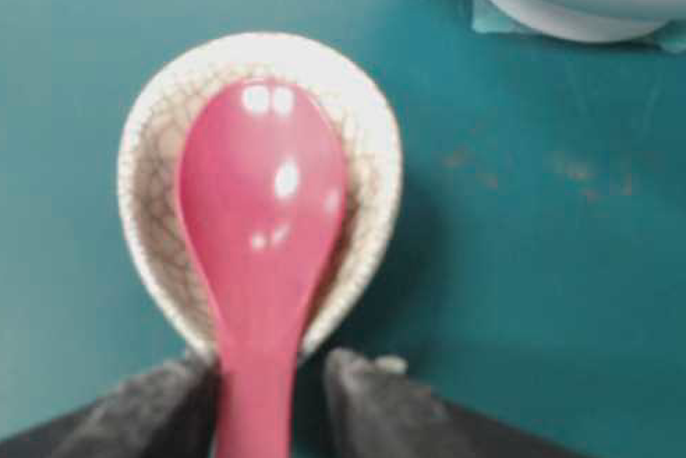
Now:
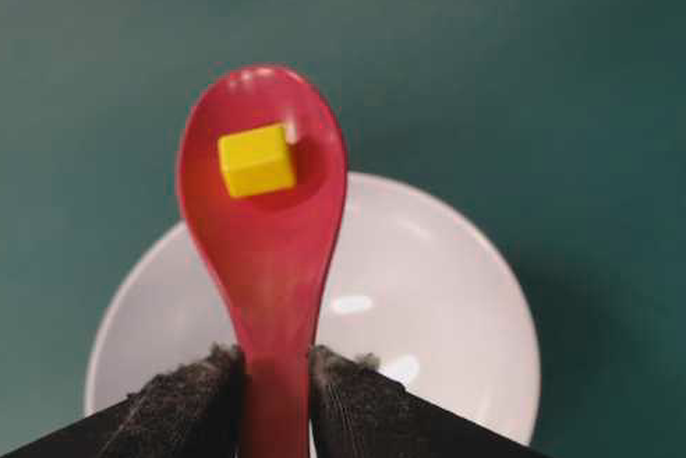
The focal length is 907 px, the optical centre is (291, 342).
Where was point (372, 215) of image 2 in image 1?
out of view
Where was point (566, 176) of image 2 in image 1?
out of view
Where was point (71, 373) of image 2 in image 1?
out of view
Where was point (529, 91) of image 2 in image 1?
out of view
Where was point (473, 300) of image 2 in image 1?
out of view
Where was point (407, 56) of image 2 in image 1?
out of view
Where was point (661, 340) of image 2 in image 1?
out of view
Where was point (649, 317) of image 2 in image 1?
out of view
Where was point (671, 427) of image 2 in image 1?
out of view
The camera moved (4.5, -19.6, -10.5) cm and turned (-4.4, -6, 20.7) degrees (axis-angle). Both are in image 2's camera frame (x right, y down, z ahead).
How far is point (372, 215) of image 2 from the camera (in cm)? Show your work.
Match in image 1: out of view, so can't triangulate
Depth ≈ 34.7 cm
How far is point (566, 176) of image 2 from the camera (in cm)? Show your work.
Match in image 1: out of view, so can't triangulate
Depth ≈ 38.4 cm
